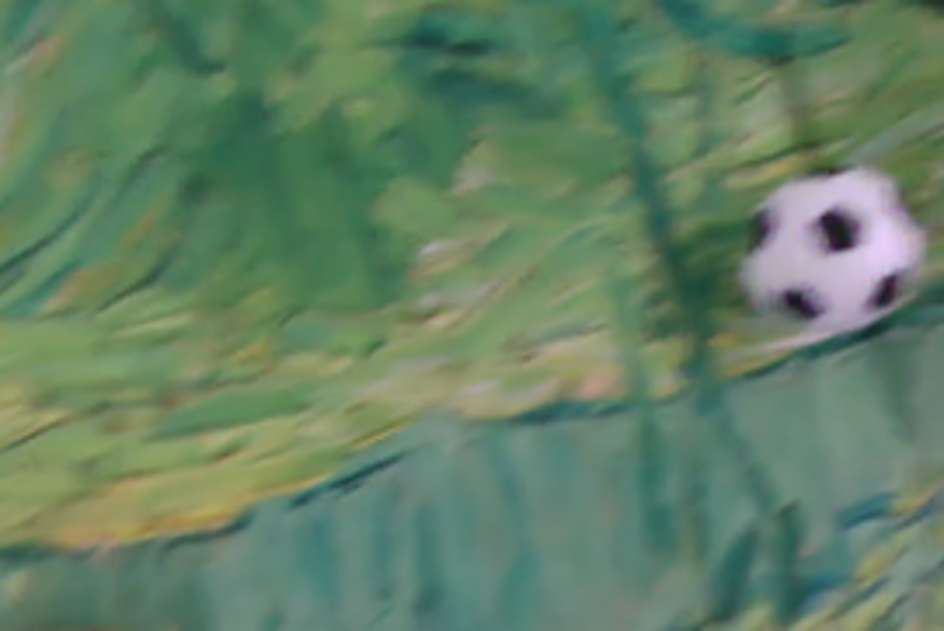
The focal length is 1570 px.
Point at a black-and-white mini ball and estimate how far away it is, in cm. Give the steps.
Position in the image: (834, 256)
Opposite edges: (744, 282), (916, 225)
Apparent size = √((916 - 744)² + (282 - 225)²) = 181 px
Physical size ≈ 3.7 cm
Distance from the camera = focal length × physical size / apparent size = 1570 × 3.7 / 181 = 32.1 cm
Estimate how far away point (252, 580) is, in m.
0.356
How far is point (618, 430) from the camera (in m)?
0.358
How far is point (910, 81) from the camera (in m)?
0.358
